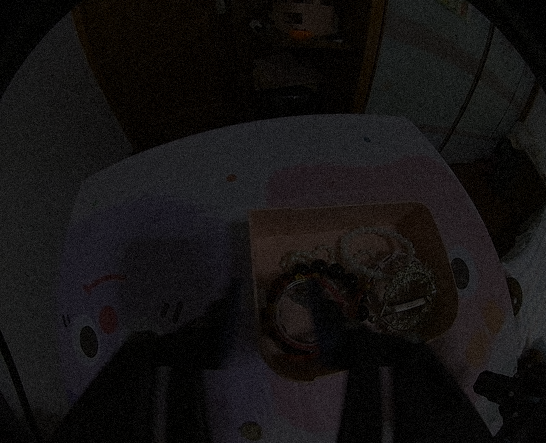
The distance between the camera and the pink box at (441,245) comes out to 5.9 inches.
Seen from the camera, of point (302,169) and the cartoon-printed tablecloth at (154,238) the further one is point (302,169).
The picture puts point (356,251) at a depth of 7.7 inches.
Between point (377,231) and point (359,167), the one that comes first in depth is point (377,231).
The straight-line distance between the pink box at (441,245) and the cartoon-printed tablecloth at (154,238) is 11.8 inches.
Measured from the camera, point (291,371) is 4.9 inches away.
